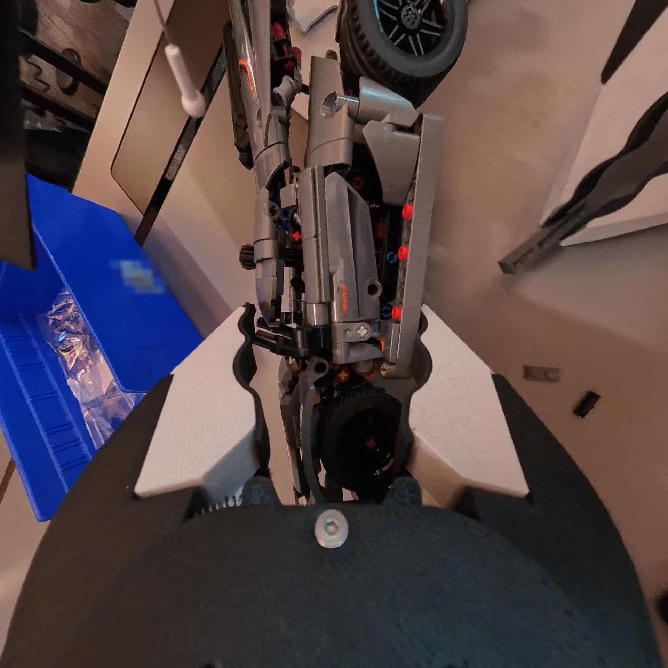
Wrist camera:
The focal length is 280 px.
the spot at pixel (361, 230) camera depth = 10.8 centimeters
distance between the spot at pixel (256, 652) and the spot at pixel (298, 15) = 35.1 centimeters
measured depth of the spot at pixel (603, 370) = 16.2 centimeters
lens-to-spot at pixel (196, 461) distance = 6.4 centimeters
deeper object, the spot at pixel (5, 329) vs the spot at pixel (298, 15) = The spot at pixel (5, 329)
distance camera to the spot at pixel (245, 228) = 27.0 centimeters
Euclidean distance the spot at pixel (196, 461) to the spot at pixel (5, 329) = 48.0 centimeters
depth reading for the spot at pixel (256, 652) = 3.7 centimeters
